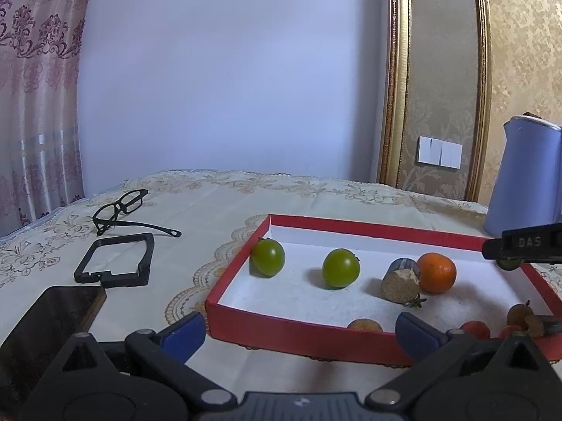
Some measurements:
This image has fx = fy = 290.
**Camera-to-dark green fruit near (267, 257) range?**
26.8cm.

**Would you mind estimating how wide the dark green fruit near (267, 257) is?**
That'd be about 3.3cm.

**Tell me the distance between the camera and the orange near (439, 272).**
The depth is 25.4cm.

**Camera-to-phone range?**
Depth: 18.3cm.

